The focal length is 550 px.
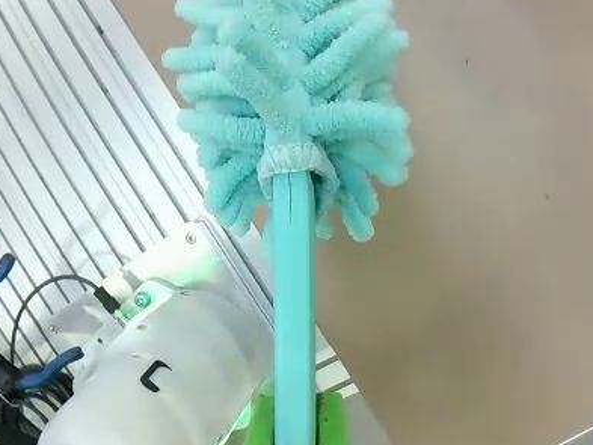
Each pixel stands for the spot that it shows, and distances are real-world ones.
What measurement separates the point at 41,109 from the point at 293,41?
49.4cm

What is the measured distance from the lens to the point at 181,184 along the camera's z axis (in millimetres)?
524

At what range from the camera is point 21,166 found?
0.551m

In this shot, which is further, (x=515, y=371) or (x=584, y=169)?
(x=515, y=371)

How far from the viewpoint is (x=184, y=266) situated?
0.524m

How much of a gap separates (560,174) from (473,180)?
0.061m

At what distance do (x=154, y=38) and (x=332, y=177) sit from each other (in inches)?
10.97

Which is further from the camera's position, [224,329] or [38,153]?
[38,153]

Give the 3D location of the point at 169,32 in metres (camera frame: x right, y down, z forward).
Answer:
(-0.086, -0.133, 0.357)

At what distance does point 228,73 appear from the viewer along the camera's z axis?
4.90 inches

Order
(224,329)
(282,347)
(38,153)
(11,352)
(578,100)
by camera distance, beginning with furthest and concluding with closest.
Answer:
(11,352), (38,153), (224,329), (578,100), (282,347)

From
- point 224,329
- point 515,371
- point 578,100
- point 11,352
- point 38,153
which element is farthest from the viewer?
point 11,352

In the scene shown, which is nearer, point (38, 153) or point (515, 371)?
point (515, 371)

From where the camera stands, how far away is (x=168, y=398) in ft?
1.243

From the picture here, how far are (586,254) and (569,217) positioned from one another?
0.029m

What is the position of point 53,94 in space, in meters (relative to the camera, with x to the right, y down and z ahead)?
(-0.256, -0.141, 0.529)

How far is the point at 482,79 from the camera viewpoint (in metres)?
0.332

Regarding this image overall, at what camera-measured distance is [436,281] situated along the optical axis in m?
0.362

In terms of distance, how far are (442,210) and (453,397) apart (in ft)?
0.459

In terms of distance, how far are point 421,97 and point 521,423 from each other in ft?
0.825

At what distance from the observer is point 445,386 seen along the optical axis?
0.376 m

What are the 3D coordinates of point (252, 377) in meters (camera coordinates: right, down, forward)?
(-0.041, 0.148, 0.502)

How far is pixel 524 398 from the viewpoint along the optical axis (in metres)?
0.368
